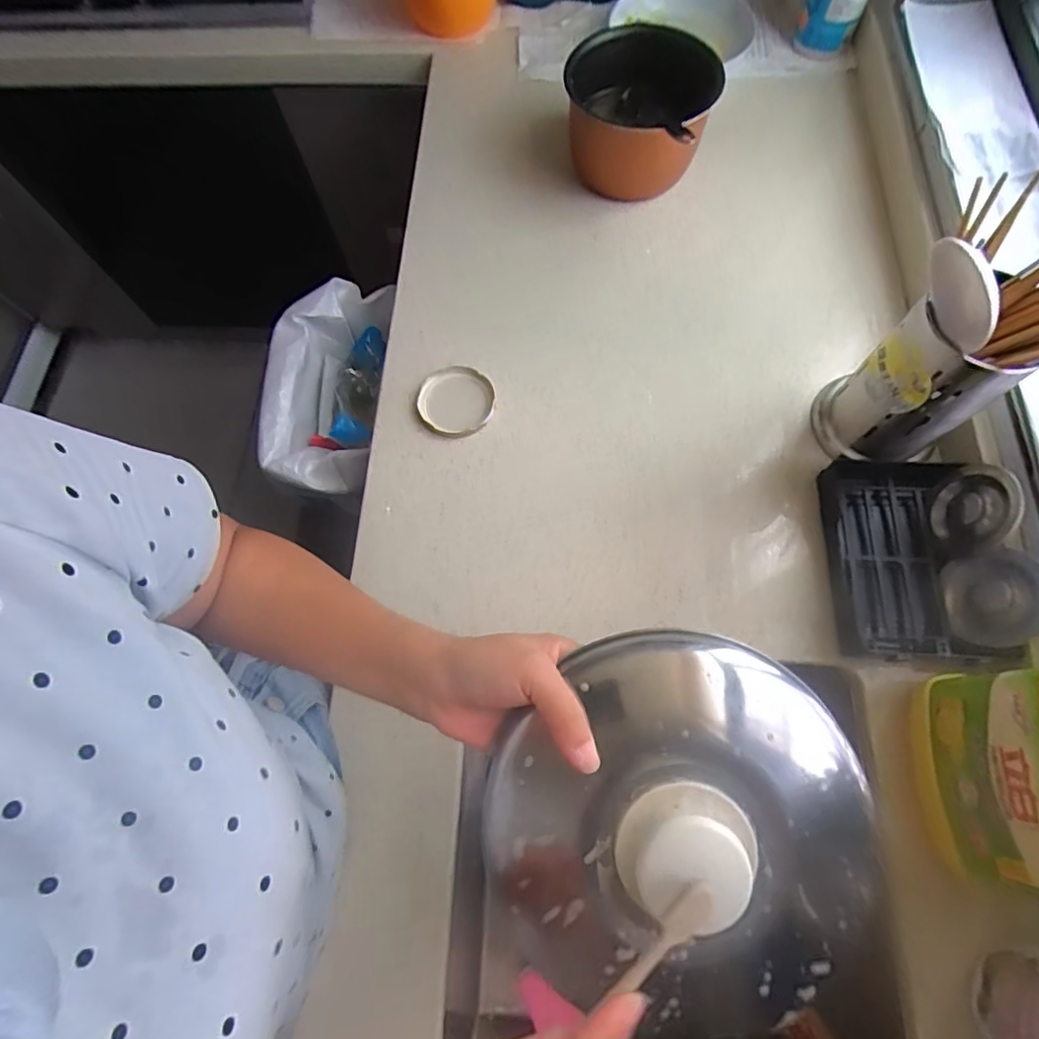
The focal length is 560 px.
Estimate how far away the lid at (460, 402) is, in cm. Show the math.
Opposite edges: (414, 402), (495, 402)
Physical span ≈ 8.8 cm
Span in pixels = 495 - 414 = 81 px
Depth = focal length · physical span / span in pixels = 560 · 8.8 / 81 = 60.8 cm
